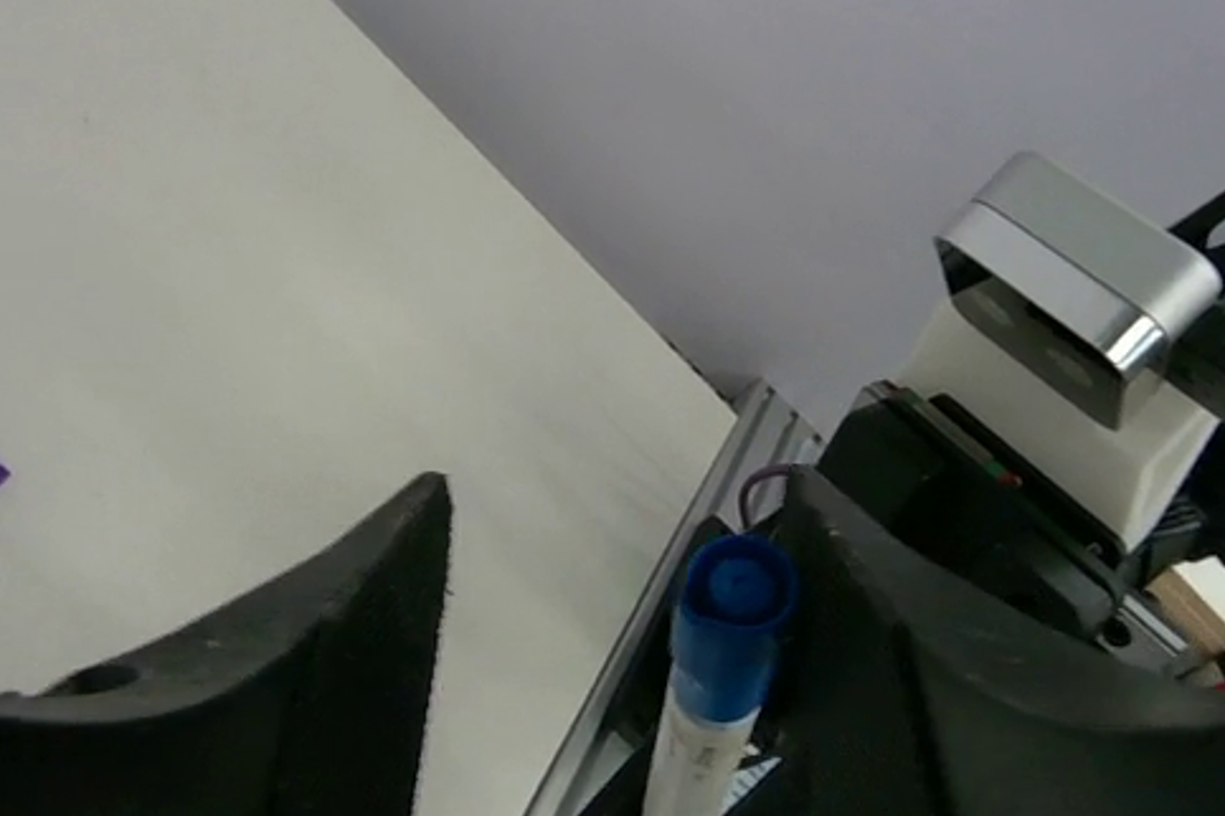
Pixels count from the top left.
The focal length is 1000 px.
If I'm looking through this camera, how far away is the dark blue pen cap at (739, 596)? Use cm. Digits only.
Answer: 13.3
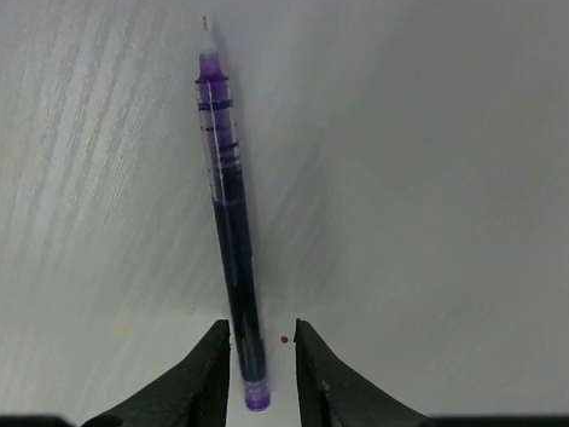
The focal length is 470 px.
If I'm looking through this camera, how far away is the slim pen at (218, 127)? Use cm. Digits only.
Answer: 12.9
